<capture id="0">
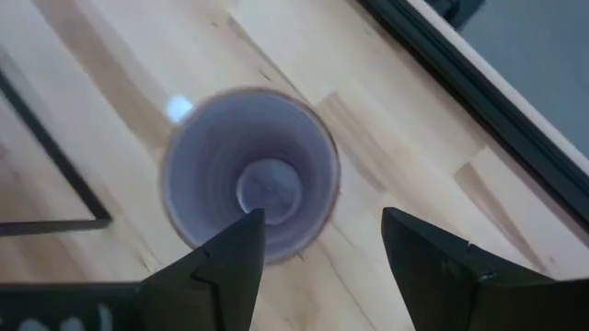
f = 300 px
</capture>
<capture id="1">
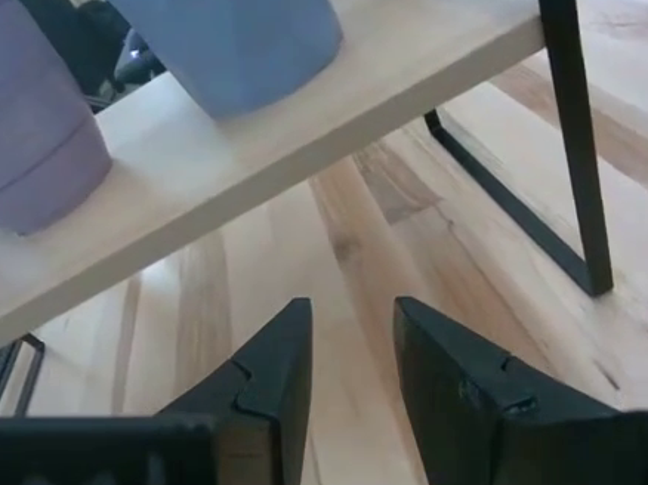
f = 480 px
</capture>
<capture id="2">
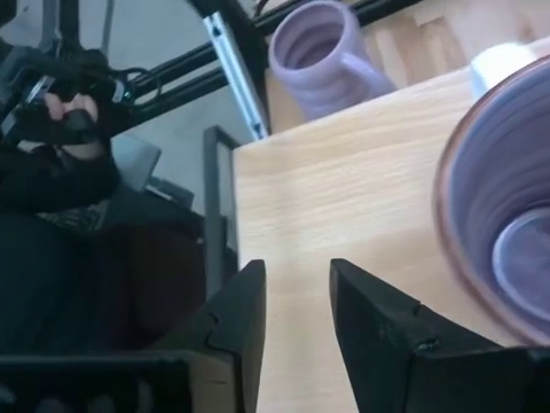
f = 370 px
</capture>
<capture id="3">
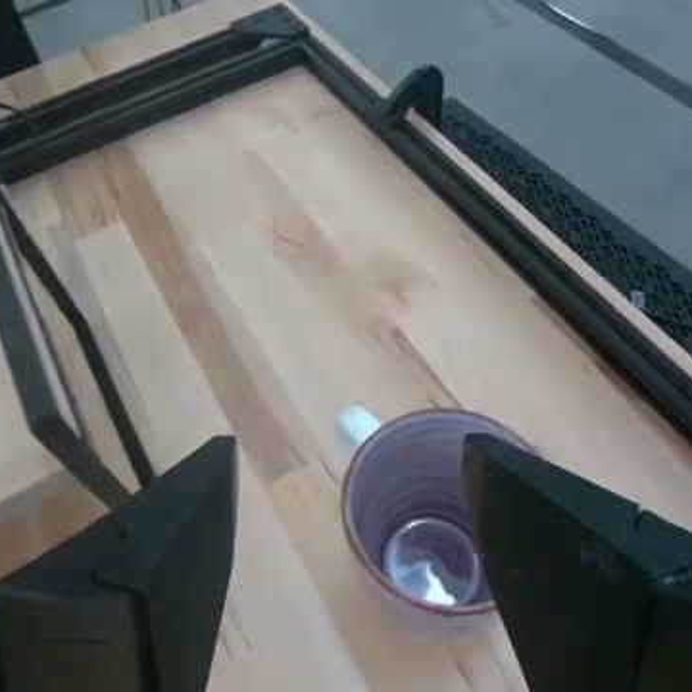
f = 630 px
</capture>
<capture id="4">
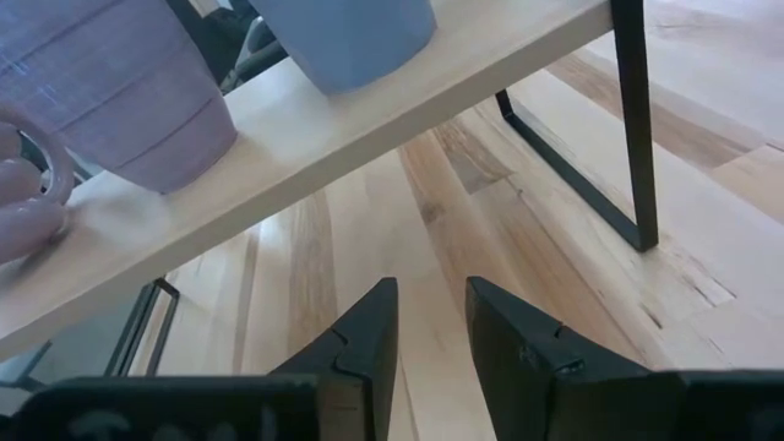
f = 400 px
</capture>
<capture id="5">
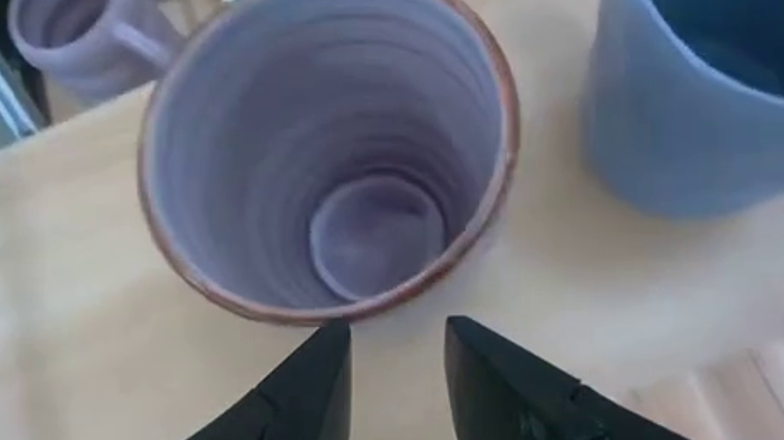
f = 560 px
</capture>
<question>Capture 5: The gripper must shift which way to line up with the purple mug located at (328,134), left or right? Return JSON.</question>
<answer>{"estimate": "left"}</answer>
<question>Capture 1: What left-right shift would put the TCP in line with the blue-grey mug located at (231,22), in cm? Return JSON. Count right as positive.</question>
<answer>{"right_cm": -3.8}</answer>
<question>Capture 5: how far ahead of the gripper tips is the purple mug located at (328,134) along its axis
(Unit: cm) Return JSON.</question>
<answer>{"estimate_cm": 8.7}</answer>
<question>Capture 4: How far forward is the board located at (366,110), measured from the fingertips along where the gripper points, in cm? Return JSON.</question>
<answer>{"estimate_cm": 8.5}</answer>
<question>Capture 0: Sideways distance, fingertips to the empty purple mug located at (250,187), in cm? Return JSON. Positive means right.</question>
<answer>{"right_cm": -4.6}</answer>
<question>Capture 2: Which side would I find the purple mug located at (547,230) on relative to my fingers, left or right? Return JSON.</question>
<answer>{"estimate": "right"}</answer>
